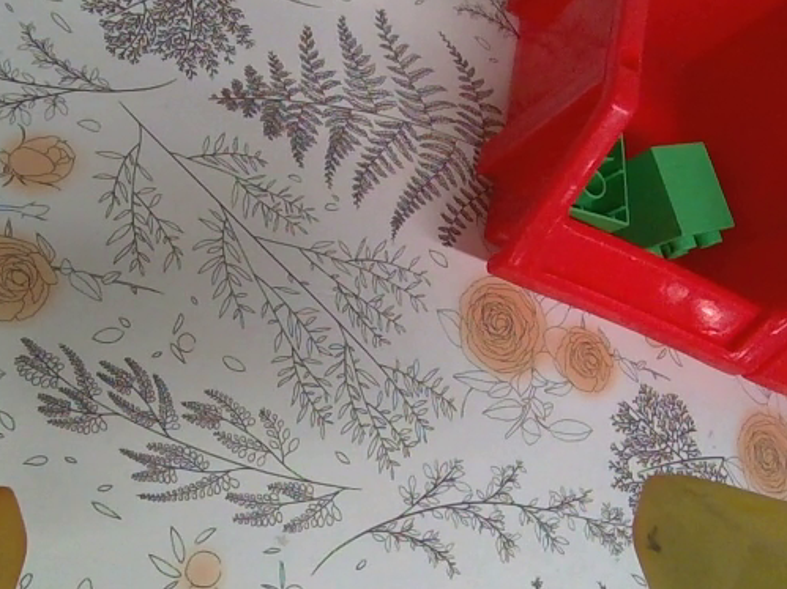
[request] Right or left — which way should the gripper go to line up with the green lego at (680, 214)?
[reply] right
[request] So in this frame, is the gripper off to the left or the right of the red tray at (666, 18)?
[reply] left
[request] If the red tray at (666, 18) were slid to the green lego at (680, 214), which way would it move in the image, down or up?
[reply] down
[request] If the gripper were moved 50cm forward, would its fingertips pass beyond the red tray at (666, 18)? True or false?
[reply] true
